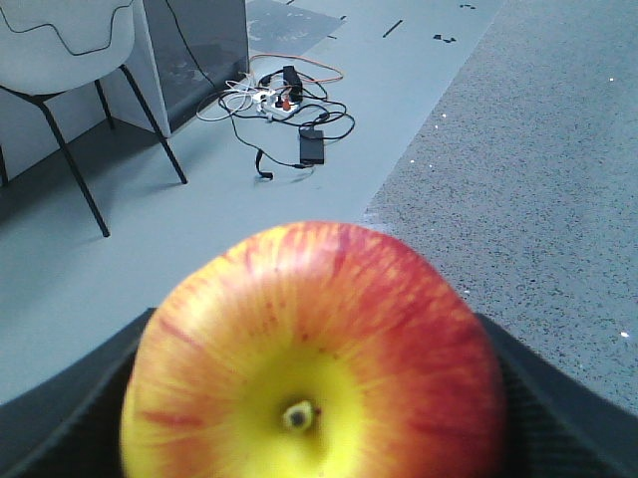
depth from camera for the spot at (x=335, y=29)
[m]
2.789

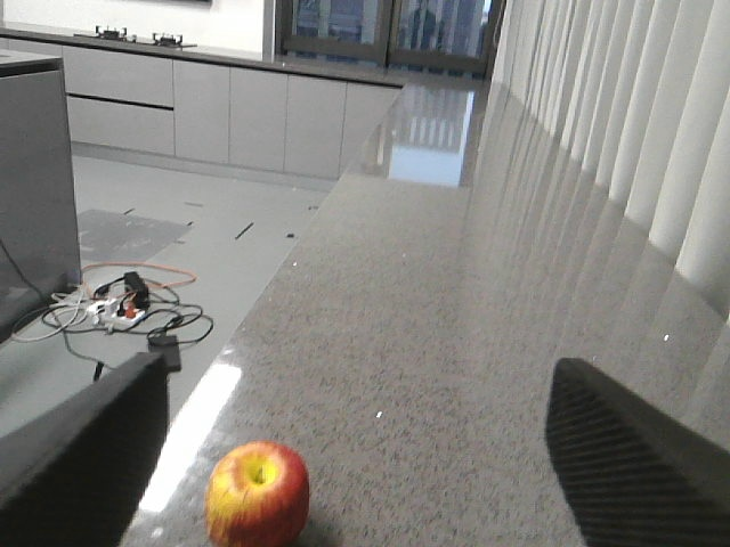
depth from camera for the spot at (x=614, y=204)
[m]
1.324

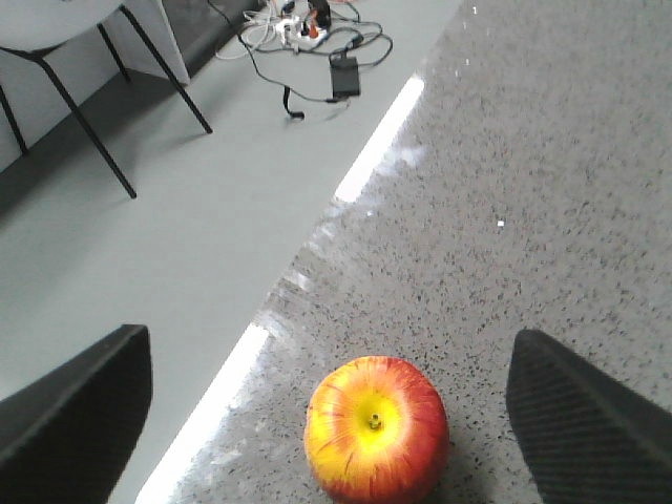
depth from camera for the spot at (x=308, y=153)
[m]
1.674

